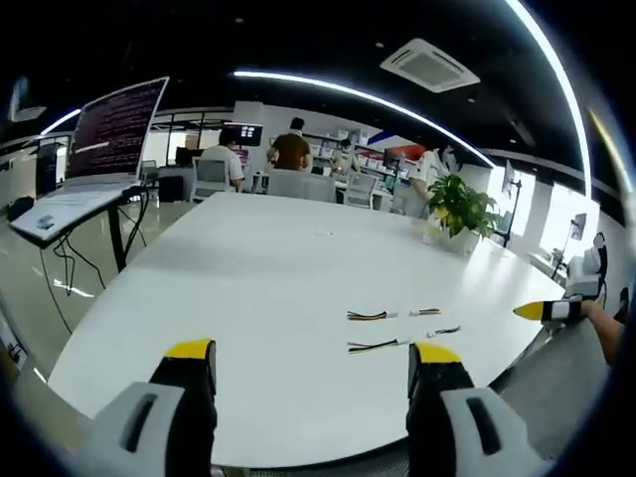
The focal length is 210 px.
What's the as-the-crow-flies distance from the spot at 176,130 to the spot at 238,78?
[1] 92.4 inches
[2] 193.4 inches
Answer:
[1]
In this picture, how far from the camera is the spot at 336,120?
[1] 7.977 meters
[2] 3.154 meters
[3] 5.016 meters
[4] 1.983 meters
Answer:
[3]
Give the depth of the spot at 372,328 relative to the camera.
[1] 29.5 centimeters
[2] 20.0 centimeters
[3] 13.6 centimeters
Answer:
[1]
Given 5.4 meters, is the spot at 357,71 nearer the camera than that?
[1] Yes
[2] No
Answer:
[1]
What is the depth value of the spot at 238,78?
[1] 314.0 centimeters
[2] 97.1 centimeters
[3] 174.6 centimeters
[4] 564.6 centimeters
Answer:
[1]
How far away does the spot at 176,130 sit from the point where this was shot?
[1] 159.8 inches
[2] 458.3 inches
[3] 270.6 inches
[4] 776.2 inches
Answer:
[1]
